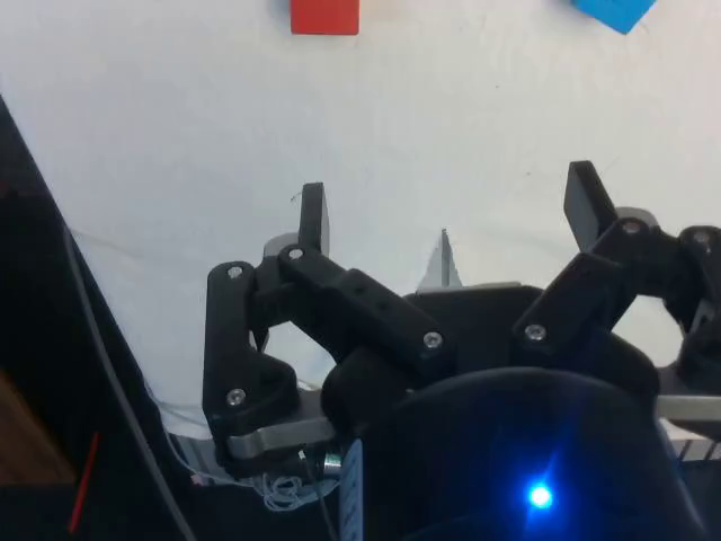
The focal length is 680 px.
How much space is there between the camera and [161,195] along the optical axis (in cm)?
66.9

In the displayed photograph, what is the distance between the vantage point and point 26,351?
1.177 meters

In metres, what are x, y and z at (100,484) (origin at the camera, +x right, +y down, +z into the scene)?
(-0.435, 0.334, 1.147)

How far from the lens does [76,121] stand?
0.609m

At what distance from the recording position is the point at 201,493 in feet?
3.667

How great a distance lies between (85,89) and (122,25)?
72 mm

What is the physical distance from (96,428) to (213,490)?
23.9cm

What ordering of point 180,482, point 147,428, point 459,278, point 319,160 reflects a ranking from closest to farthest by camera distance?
1. point 319,160
2. point 459,278
3. point 147,428
4. point 180,482

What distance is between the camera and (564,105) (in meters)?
0.603

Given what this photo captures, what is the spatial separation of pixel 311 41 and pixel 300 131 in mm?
86

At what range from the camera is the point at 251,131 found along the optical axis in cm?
61.7

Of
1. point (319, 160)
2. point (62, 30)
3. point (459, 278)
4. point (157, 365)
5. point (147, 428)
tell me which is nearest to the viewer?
point (62, 30)

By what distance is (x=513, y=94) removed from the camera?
59.4 centimetres

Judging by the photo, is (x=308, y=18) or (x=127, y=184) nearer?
(x=308, y=18)

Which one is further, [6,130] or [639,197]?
[6,130]

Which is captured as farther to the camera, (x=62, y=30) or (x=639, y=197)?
(x=639, y=197)

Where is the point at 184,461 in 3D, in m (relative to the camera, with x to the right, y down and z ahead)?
(-0.273, 0.273, 1.052)

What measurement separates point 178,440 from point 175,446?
0.087 feet

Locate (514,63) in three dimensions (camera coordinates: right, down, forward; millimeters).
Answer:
(126, -182, 574)

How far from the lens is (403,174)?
0.654 metres

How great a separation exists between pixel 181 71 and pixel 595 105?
1.167ft

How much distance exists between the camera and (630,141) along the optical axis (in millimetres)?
631

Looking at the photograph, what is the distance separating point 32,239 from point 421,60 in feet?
2.842
